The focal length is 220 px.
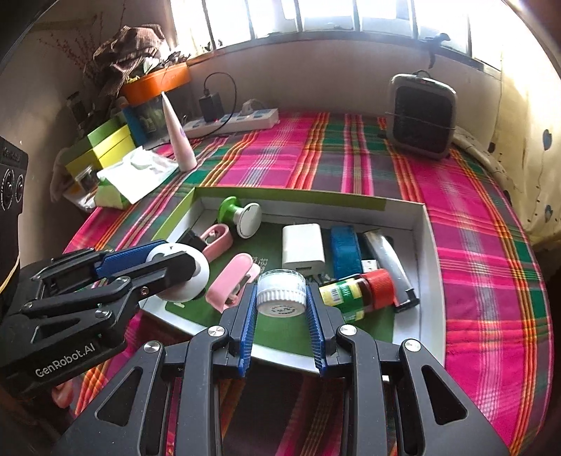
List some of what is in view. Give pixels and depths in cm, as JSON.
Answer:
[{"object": "shallow green-lined box", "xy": [426, 224], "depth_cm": 15.1}, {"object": "white ribbed cap", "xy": [280, 292], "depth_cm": 10.4}, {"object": "red-capped bottle", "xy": [358, 290], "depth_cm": 12.5}, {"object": "blue block", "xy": [345, 251], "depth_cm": 16.5}, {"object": "silver lighter", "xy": [389, 259], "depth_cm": 15.8}, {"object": "pink clip", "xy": [229, 280], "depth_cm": 15.3}]

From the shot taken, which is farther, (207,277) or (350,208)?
(350,208)

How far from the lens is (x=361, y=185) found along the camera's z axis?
246 mm

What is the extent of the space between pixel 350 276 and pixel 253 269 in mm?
76

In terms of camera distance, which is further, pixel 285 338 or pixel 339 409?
pixel 285 338

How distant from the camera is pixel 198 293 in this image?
13.5 cm

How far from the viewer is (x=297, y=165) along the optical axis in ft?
0.96

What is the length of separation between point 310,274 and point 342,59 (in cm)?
49.4

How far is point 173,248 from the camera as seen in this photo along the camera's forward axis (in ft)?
0.43

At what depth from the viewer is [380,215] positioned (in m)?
0.18

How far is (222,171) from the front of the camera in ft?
1.02

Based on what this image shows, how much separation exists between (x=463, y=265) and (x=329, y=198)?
152 millimetres

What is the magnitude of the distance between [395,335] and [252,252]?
14.1 centimetres

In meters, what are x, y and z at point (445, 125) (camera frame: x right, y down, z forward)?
(0.253, -0.166, 0.222)

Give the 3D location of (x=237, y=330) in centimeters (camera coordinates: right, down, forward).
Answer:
(-1.7, 3.8, 8.0)

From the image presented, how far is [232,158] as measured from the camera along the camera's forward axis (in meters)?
0.34

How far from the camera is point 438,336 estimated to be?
96 millimetres
